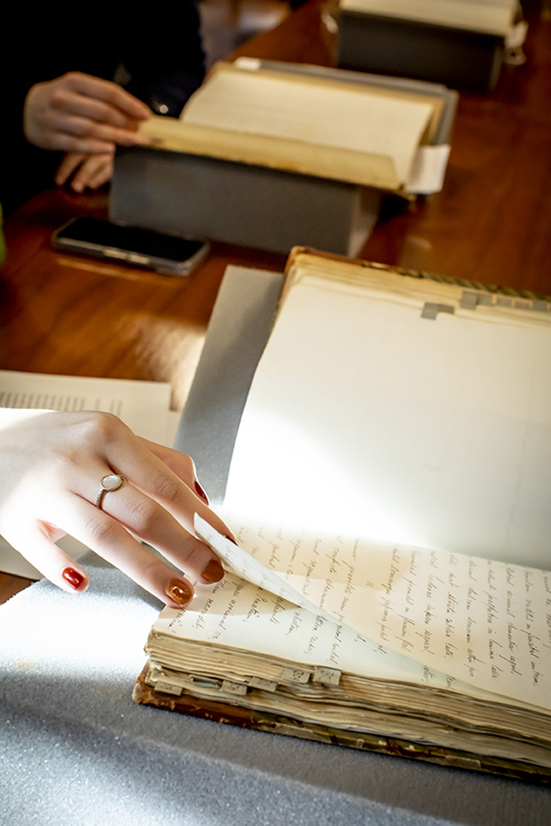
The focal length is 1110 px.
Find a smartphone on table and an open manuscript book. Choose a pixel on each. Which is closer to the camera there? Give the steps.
Smartphone on table: at (131, 246), depth ≈ 103.7 cm
Open manuscript book: at (304, 126), depth ≈ 114.1 cm
Depths: 103.7 < 114.1
Closer to the camera: smartphone on table
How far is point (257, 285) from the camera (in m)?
0.924
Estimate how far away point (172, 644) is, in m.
0.669
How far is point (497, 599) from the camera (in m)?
0.709
